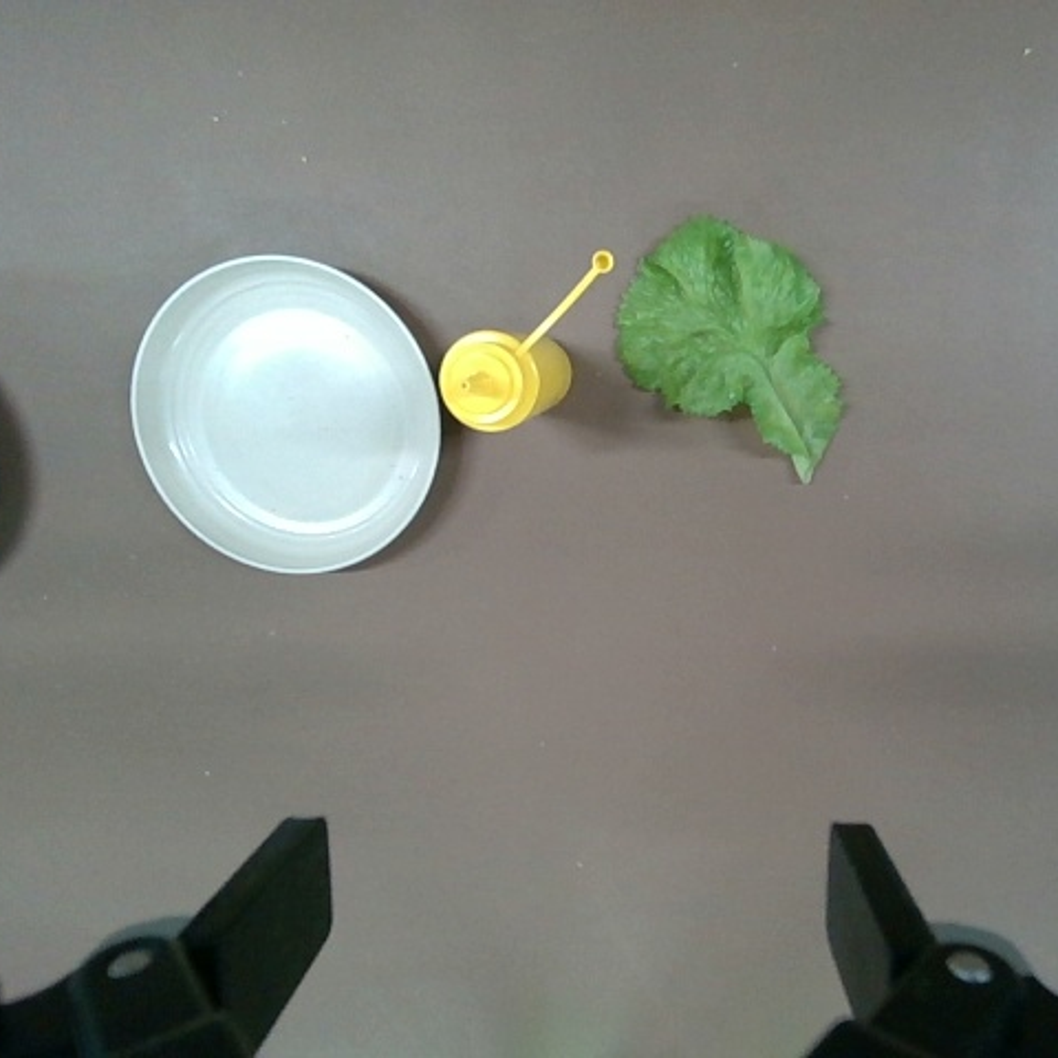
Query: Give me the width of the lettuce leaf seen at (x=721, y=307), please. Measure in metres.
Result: 0.142 m
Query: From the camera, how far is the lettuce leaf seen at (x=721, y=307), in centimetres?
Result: 51.3 cm
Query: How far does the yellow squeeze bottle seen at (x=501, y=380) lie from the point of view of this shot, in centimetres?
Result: 39.0 cm
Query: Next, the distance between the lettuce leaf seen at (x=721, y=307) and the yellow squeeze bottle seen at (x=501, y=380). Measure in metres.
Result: 0.179 m
